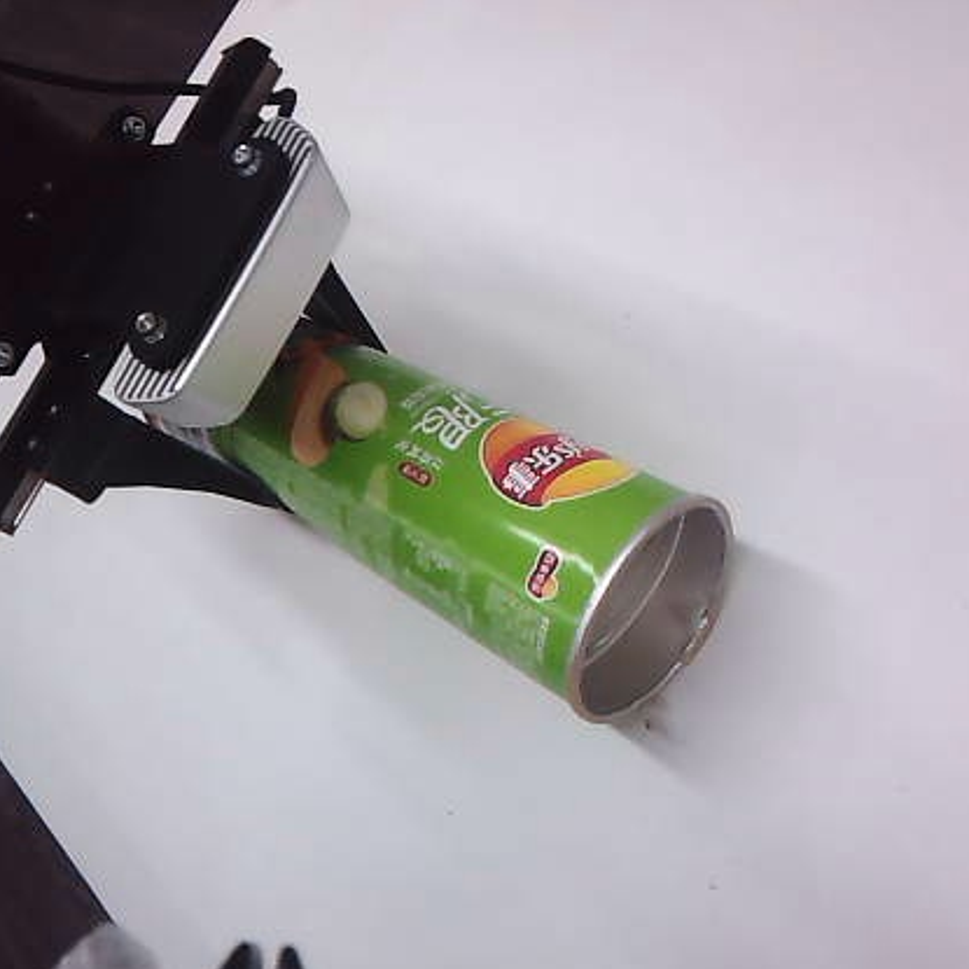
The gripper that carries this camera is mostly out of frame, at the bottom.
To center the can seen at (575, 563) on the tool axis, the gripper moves 54 mm right and 48 mm down.
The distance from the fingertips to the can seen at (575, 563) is 161 mm.
